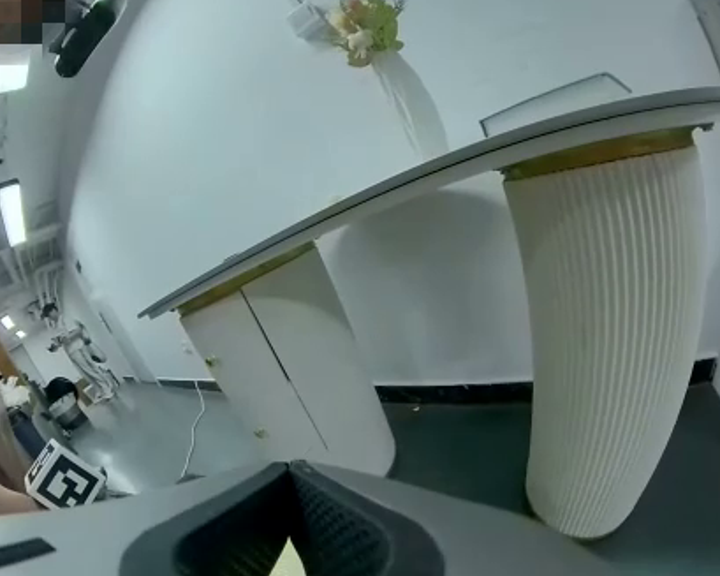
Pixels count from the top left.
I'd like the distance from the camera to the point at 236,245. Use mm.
1093 millimeters

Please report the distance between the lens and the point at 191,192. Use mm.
1073 millimeters

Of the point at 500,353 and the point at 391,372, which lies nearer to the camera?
the point at 500,353

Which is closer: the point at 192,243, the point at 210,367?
the point at 210,367

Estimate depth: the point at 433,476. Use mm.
694 millimeters

